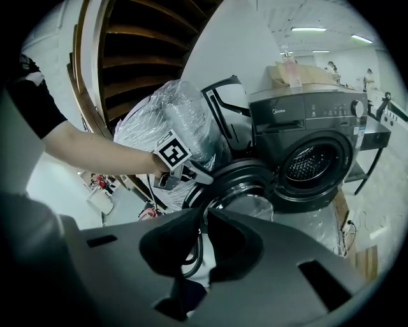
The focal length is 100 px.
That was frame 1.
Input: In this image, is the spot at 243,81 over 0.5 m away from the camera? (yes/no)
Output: Yes.
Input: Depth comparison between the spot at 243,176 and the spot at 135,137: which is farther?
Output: The spot at 135,137.
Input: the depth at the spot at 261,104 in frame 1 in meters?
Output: 0.287 m.
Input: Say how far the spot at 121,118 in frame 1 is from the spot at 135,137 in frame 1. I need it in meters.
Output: 0.955 m.
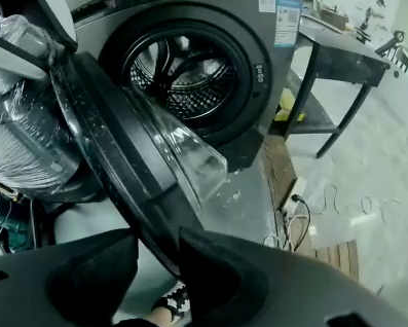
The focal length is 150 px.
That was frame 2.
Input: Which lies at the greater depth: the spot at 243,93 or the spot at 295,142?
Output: The spot at 295,142.
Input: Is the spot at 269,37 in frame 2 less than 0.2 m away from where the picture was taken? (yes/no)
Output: No.
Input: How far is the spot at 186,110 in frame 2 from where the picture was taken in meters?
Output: 0.639 m.
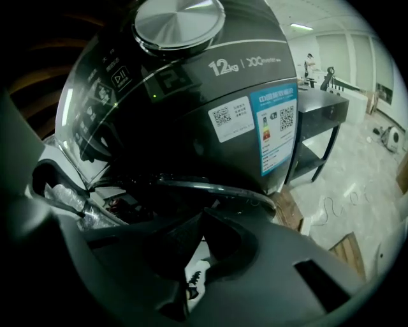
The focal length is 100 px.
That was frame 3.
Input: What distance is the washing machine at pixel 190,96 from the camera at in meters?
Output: 0.066 m.
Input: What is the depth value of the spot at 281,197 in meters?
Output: 0.533 m.
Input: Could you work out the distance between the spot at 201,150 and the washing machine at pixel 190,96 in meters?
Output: 0.050 m.
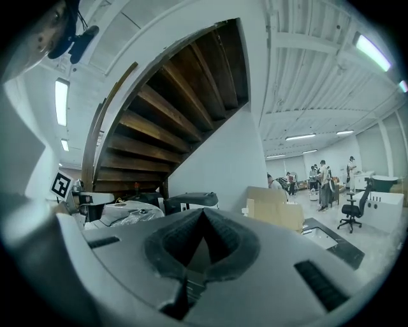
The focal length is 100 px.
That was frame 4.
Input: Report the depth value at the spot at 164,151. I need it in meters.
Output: 1.358 m.
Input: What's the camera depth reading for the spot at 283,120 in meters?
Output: 1.937 m.
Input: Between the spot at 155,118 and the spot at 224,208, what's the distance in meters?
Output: 1.520 m.
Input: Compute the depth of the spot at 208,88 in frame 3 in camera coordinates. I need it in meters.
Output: 0.064 m.
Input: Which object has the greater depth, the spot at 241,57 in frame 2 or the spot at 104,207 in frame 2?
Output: The spot at 104,207 in frame 2.
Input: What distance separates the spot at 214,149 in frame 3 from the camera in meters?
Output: 0.097 m.
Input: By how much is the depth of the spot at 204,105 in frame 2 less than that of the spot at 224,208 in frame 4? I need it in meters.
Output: 0.799 m.
